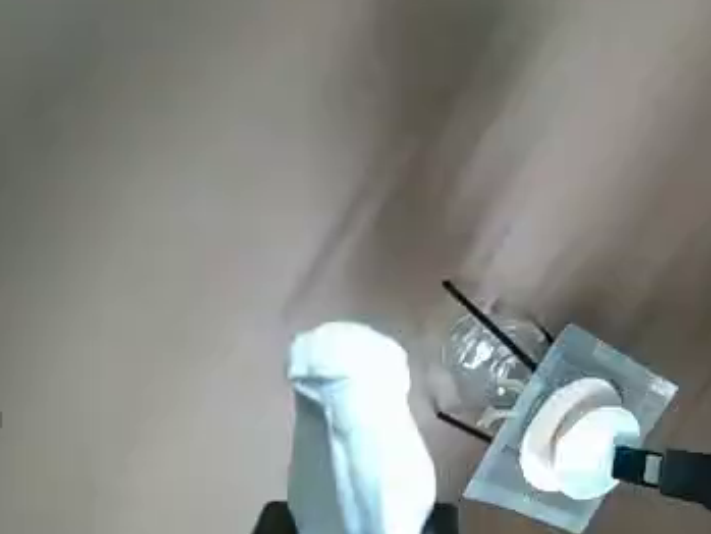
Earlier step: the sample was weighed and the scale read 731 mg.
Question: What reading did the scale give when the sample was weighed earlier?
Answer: 731 mg

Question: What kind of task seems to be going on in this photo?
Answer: Robotic handling of small objects, perhaps lab work

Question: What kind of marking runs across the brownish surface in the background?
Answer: Blurry diagonal streaks of light and shadow

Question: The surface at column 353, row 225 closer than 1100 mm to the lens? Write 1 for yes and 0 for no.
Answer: 1

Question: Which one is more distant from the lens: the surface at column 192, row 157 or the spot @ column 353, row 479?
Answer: Looks like the surface at column 192, row 157.

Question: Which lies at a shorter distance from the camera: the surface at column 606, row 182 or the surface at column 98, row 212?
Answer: The surface at column 98, row 212.

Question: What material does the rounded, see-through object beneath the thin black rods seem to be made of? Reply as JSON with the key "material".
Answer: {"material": "clear glass or plastic"}

